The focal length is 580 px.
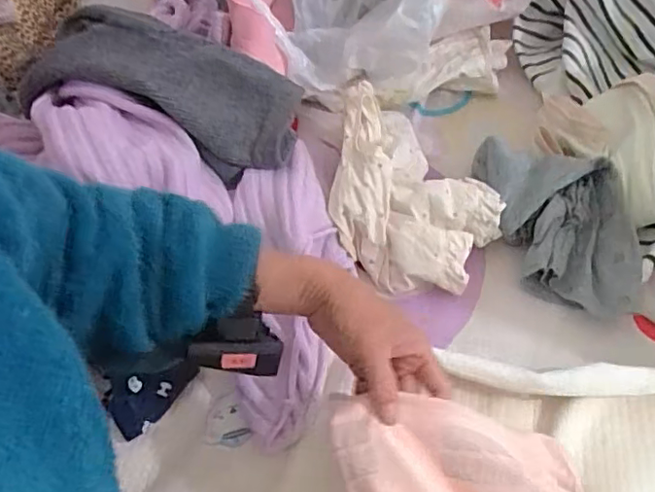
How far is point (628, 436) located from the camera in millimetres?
456

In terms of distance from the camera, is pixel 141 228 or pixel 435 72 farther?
pixel 435 72

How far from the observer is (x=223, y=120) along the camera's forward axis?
23.23 inches

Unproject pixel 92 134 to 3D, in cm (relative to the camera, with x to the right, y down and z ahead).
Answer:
(-20.9, -10.0, 56.1)

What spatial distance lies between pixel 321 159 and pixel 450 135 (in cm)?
15.8

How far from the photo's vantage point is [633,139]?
0.536 meters

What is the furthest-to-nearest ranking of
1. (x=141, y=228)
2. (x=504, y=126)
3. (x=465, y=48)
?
1. (x=465, y=48)
2. (x=504, y=126)
3. (x=141, y=228)

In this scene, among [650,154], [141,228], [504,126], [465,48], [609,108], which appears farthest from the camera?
[465,48]

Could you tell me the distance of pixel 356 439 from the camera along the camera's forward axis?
41.0 centimetres

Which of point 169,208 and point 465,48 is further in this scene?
point 465,48

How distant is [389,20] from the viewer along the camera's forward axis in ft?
2.021

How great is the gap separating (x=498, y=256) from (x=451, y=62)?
0.853 ft

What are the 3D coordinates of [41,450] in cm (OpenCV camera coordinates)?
(-10.1, 7.4, 22.2)

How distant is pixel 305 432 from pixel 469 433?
163mm

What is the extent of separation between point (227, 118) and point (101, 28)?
141mm

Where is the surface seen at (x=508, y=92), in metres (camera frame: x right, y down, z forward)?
(0.230, -0.194, 0.720)

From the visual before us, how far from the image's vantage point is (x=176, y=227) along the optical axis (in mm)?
406

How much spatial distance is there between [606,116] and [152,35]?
45.4 centimetres

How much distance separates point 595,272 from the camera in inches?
20.89

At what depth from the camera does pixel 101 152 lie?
1.824 ft

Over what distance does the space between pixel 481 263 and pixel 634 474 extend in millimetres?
236

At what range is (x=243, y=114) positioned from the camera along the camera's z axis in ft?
1.936

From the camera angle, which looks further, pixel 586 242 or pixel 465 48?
pixel 465 48
